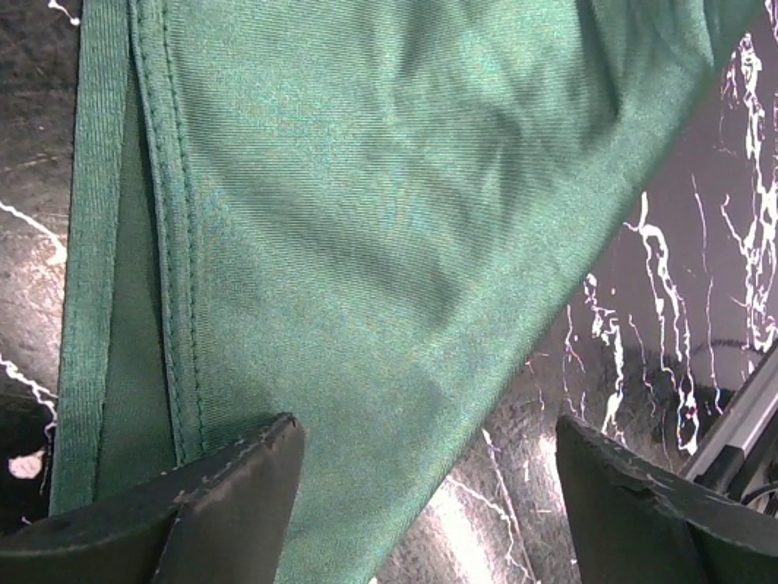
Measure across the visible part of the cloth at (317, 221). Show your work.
Physical size ≈ 15.5 cm
Opposite edges: (81, 56), (521, 364)
Size in pixels = √((521 − 81)² + (364 − 56)²) = 537 px
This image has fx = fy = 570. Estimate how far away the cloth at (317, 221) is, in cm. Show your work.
Depth = focal length × physical size / size in pixels = 570 × 15.5 / 537 = 16.5 cm
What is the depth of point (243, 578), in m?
0.111
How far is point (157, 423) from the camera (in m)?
0.130
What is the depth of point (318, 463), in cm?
15.7
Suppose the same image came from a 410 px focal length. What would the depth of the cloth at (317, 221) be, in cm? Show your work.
Depth = focal length × physical size / size in pixels = 410 × 15.5 / 537 = 11.8 cm
